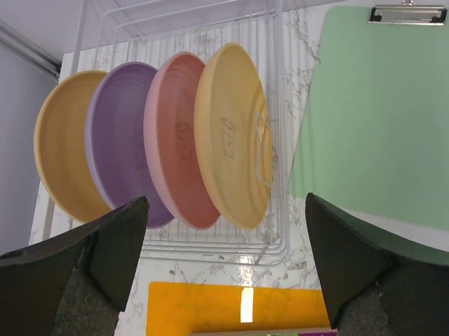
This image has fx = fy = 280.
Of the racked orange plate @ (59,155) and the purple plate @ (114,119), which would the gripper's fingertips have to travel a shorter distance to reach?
purple plate
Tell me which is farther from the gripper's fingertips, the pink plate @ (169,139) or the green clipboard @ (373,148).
green clipboard
